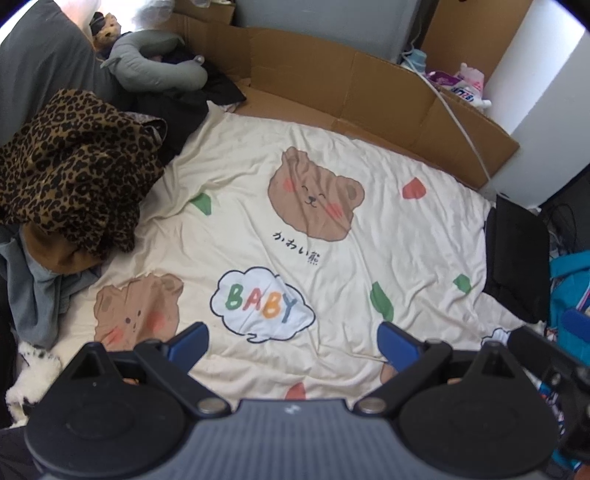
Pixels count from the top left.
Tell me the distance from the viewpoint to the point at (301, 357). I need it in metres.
Approximately 0.433 m.
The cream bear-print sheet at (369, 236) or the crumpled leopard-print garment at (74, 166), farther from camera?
The cream bear-print sheet.
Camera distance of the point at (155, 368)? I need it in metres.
Approximately 0.070 m.
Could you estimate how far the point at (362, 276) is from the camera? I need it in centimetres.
Approximately 50.2 cm.
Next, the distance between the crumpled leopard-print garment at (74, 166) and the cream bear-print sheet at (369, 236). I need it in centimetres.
Approximately 56.4 cm.
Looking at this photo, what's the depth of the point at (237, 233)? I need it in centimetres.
Approximately 51.2 cm.
